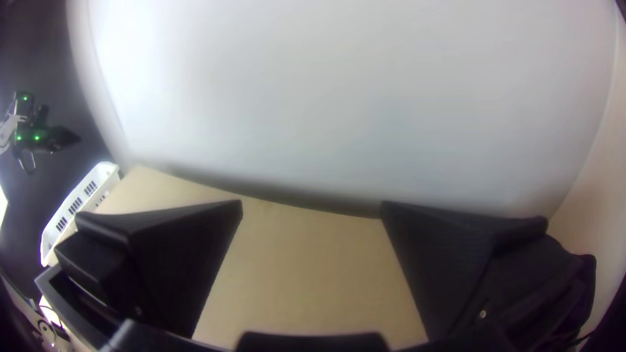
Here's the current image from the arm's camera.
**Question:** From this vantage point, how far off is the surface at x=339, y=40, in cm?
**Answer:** 35.6 cm

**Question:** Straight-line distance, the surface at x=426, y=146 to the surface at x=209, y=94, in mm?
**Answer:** 522 mm

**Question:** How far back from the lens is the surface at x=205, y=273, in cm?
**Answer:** 6.9 cm

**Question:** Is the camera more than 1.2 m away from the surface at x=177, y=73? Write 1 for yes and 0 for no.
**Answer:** 0

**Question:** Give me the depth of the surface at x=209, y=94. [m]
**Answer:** 0.515 m

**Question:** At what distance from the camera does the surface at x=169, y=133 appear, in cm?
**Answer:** 67.0 cm

